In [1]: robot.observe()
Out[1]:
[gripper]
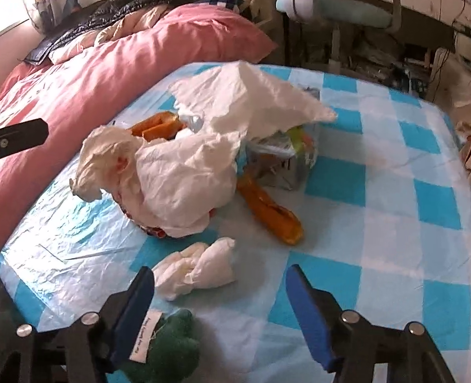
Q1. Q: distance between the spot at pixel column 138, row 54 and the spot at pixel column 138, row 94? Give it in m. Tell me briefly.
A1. I'd say 0.132 m.

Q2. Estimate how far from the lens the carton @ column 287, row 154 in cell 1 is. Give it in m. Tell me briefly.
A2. 0.180 m or so.

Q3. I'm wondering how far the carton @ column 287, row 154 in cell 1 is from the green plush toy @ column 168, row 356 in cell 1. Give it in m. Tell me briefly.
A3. It comes to 0.157 m.

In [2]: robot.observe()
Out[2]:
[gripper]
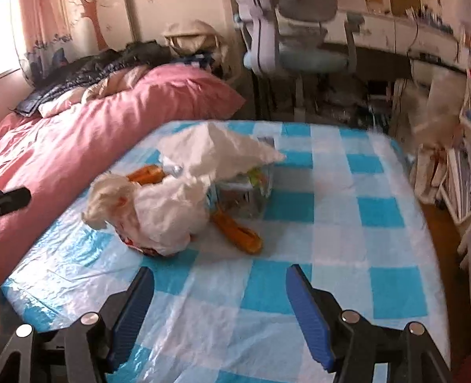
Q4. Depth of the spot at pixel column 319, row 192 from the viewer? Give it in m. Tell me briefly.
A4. Maybe 0.293 m.

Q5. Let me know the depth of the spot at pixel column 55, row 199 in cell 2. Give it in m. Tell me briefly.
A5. I'd estimate 0.313 m.

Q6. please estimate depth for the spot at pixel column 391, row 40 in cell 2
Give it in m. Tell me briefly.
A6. The camera is 0.864 m from the spot at pixel column 391, row 40 in cell 2.

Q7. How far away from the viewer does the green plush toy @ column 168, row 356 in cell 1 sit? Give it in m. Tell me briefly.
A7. Close to 0.104 m.

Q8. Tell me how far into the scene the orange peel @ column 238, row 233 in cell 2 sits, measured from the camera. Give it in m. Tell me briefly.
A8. Roughly 0.235 m from the viewpoint.

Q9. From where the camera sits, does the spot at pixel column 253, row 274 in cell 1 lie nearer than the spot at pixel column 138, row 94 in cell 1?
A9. Yes

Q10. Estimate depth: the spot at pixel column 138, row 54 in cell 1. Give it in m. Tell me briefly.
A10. 0.423 m or so.

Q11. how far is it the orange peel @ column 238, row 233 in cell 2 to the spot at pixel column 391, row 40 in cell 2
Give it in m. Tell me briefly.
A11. Straight line: 1.316 m.

